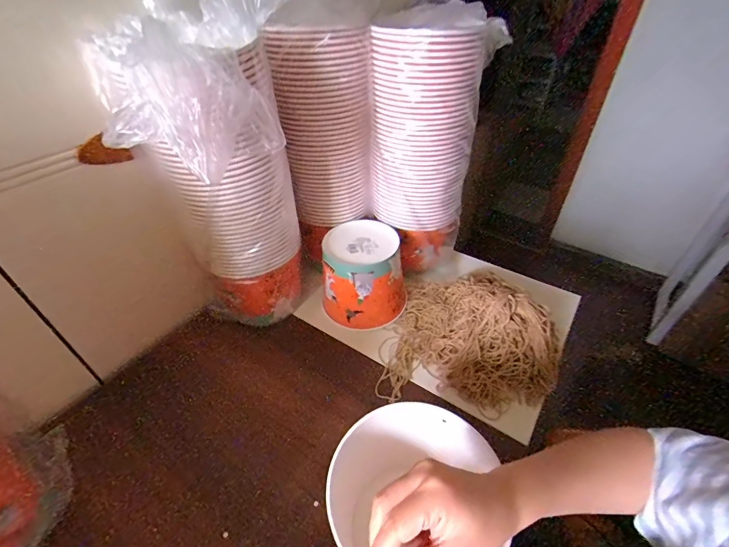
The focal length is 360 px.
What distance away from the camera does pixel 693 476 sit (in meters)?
0.292

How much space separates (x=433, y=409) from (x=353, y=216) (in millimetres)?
387

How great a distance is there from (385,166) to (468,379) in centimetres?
35.6

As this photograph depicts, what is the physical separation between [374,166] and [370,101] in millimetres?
97

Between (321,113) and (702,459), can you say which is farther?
(321,113)

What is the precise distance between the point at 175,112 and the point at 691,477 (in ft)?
1.723

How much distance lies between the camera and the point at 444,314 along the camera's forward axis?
2.041 feet

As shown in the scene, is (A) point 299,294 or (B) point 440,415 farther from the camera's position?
(A) point 299,294

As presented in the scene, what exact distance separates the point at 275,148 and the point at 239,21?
139 millimetres

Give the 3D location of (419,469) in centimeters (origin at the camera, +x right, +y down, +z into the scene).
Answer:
(4.0, 14.2, 26.3)

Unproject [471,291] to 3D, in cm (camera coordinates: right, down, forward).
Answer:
(18.3, 3.0, 62.5)

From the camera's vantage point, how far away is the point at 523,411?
1.761 feet

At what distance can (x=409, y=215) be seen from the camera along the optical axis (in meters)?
0.627

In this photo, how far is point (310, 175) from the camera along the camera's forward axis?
1.980 feet

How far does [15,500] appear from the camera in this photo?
0.406 metres

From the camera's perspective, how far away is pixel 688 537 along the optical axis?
283 mm

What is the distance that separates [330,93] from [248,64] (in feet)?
0.506

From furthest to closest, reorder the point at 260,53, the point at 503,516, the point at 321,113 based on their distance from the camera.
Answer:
the point at 321,113 → the point at 260,53 → the point at 503,516

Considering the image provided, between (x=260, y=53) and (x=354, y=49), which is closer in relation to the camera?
(x=260, y=53)

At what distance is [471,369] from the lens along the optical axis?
0.547 metres

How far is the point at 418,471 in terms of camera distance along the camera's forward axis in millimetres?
263

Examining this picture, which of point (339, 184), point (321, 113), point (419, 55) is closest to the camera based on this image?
point (419, 55)

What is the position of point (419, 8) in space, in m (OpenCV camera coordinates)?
(0.078, -0.374, 0.515)
